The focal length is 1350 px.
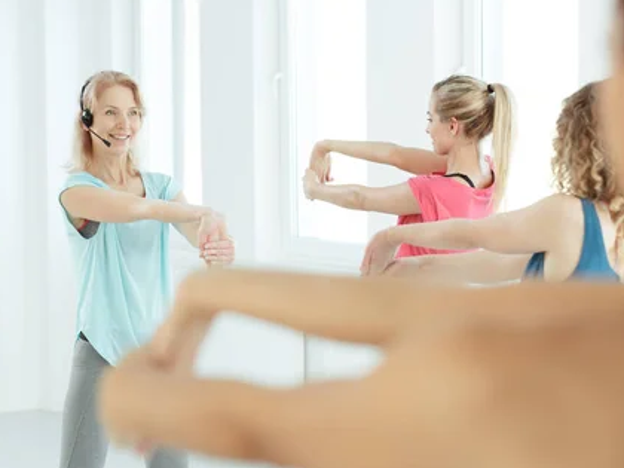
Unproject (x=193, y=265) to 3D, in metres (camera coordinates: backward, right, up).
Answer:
(-6.91, -0.61, -0.16)

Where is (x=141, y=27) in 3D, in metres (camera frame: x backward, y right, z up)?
(-7.49, -0.95, 1.15)

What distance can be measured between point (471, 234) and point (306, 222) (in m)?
4.08

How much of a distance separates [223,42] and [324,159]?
8.90 feet

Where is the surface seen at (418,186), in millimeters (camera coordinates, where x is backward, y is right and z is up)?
(-3733, 292, 131)

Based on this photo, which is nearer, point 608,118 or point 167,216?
point 608,118

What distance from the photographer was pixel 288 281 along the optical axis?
2.01 feet

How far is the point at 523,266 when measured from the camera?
2885 millimetres

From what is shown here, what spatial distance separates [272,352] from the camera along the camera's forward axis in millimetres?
6423

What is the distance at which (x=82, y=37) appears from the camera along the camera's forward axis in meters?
7.54

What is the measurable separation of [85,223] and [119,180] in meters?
0.21

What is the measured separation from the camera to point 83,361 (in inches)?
148

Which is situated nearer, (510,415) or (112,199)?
(510,415)

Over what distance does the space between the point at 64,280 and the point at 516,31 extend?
124 inches

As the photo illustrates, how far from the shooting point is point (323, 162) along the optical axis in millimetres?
4098

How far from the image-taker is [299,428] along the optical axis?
1.72 feet

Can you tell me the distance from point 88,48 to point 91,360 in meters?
4.09

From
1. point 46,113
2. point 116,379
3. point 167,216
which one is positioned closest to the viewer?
point 116,379

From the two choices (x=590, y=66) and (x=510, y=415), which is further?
(x=590, y=66)

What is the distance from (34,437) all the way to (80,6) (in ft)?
7.95

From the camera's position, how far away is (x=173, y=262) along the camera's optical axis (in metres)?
7.07

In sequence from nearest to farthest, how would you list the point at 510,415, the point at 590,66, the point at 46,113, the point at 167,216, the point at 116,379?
the point at 510,415 → the point at 116,379 → the point at 167,216 → the point at 590,66 → the point at 46,113

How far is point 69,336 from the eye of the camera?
24.5 feet
